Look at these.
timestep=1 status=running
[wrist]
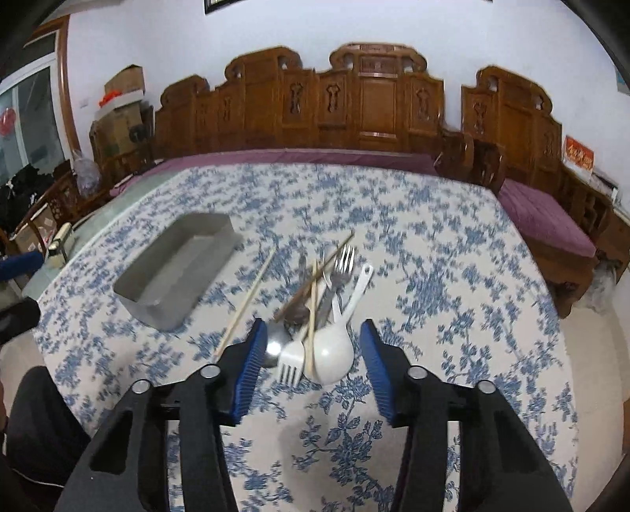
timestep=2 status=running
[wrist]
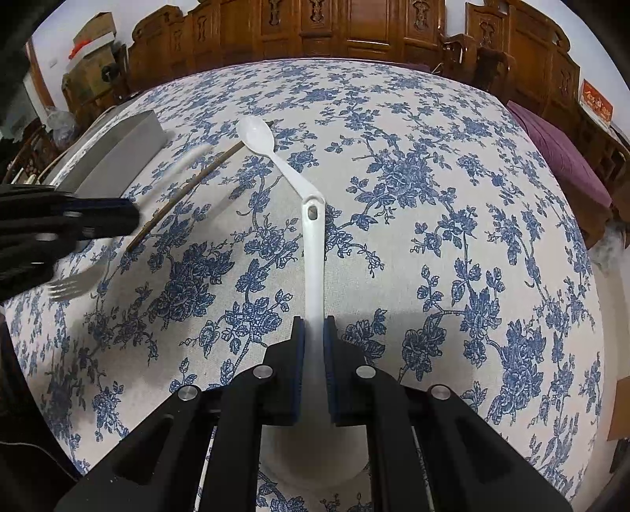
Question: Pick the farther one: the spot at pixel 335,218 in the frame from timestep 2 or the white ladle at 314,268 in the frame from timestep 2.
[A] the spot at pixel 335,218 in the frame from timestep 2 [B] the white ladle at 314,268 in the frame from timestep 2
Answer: [A]

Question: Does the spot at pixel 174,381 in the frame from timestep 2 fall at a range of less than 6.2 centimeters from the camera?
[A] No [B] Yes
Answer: [A]

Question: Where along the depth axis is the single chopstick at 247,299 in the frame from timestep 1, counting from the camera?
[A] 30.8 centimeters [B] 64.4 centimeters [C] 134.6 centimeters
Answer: [A]

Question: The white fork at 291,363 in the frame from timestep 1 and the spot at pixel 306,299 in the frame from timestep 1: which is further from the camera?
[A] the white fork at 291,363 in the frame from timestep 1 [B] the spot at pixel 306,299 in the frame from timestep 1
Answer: [B]

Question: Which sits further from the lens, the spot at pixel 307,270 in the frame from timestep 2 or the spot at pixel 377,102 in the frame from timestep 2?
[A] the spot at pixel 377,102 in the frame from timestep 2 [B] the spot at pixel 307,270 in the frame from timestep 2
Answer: [A]

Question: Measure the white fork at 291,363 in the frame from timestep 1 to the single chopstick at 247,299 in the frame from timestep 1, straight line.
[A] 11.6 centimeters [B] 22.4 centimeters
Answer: [A]

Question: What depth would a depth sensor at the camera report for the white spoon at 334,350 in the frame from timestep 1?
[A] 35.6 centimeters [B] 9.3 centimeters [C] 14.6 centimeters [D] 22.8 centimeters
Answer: [D]

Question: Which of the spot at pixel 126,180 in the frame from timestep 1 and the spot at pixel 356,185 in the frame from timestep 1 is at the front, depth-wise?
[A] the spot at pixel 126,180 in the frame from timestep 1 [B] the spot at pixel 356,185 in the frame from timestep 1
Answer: [B]

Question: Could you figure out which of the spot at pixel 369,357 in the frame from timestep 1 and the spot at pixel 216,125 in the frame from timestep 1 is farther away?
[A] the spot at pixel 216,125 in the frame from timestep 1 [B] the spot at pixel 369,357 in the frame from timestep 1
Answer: [A]

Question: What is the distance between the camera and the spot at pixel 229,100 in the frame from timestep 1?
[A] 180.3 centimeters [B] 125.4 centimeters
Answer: [B]

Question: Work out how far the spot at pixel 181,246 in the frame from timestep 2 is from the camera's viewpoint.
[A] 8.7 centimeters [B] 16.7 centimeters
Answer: [B]

